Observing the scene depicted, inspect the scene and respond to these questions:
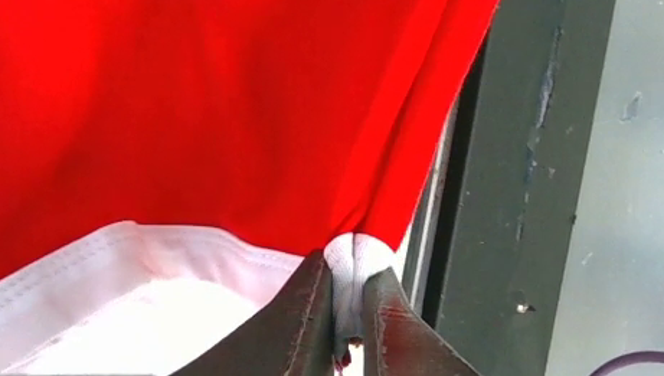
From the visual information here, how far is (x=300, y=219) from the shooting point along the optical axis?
6.31 inches

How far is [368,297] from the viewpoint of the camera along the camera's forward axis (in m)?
0.11

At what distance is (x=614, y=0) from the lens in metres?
0.41

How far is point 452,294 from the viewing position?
0.34m

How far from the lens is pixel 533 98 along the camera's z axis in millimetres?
363

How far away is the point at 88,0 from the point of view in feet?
0.58

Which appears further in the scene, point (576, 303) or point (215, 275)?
point (576, 303)

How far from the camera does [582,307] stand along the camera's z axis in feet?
1.48

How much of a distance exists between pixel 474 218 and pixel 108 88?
22.3 cm

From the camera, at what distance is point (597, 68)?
40.8 cm

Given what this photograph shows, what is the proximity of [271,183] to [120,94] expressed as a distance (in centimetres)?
5.0

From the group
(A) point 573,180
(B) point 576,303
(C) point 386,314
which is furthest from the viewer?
(B) point 576,303

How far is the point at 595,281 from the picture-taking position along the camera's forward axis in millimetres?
461

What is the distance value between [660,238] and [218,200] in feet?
1.62

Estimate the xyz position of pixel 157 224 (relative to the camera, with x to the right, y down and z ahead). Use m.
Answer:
(-0.048, 0.010, 0.177)

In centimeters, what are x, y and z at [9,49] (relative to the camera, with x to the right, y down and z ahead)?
(-8.5, -3.7, 17.1)

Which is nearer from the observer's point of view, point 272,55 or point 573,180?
point 272,55

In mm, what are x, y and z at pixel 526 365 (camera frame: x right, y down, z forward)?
(129, 117, 402)

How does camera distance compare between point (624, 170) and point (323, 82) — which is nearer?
point (323, 82)

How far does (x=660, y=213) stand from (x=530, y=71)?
0.867ft

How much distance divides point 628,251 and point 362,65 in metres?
0.42

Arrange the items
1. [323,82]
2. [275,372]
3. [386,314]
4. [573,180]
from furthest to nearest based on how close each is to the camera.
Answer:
[573,180] → [323,82] → [386,314] → [275,372]

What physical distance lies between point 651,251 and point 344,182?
474 mm
